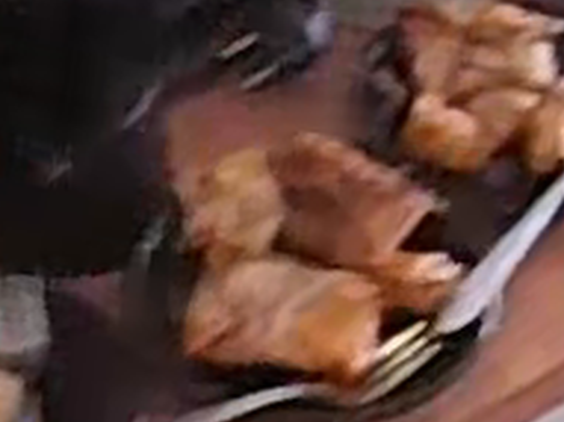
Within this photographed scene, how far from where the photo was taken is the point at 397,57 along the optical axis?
0.787 meters

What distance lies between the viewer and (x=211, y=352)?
25.65 inches

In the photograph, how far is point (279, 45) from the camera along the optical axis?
776 millimetres

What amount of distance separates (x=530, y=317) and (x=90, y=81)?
0.647 ft

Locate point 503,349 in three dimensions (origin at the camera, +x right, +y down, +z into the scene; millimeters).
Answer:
(86, 54, 686)

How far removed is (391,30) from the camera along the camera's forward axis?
0.800 m

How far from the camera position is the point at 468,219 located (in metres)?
0.728

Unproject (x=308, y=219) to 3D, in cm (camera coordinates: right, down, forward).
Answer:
(1.1, 0.4, 71.0)

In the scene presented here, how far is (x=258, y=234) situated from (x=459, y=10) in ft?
0.549

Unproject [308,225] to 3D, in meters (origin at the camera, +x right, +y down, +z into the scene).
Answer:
(0.011, 0.006, 0.709)

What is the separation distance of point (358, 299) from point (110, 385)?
0.103 m

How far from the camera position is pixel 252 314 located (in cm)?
66.4

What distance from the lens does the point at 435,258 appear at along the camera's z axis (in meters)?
0.688

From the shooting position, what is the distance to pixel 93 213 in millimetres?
699

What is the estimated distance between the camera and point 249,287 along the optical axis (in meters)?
0.675

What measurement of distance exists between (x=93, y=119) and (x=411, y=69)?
0.159m

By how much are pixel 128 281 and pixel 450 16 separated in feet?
0.663

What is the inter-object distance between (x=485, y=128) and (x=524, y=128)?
0.054ft
